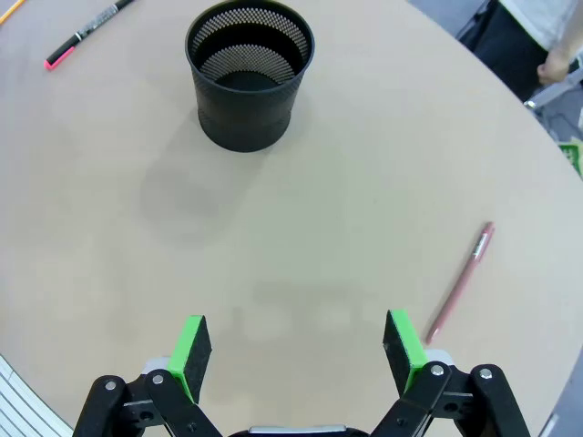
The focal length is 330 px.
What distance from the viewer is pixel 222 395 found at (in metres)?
0.243

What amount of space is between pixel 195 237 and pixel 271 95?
13.0cm

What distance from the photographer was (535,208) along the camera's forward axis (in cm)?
32.1

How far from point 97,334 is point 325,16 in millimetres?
385

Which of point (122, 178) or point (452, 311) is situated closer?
point (122, 178)

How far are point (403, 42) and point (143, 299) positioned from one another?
0.374 meters

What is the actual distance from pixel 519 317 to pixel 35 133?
0.541 metres

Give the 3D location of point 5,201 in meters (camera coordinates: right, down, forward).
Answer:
(-0.277, -0.024, 0.232)

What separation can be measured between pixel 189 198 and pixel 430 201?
0.716ft

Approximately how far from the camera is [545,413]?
28.5 centimetres

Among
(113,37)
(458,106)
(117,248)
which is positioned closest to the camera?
(117,248)

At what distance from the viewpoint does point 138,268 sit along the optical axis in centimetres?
24.8

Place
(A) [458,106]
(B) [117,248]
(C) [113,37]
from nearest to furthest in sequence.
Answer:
(B) [117,248]
(C) [113,37]
(A) [458,106]

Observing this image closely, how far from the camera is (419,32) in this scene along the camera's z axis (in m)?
0.330

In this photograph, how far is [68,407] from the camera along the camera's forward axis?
0.217m

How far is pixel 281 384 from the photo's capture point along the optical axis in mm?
251

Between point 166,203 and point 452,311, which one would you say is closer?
point 166,203

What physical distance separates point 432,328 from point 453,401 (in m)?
0.210

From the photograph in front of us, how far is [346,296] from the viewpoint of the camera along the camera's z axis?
27.0 cm

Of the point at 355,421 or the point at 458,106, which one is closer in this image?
the point at 355,421

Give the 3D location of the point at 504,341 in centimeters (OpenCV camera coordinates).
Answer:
(22.7, 12.4, 28.8)

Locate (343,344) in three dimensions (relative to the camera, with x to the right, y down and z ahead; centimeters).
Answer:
(4.4, 10.0, 26.4)

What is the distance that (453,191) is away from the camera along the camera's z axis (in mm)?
303
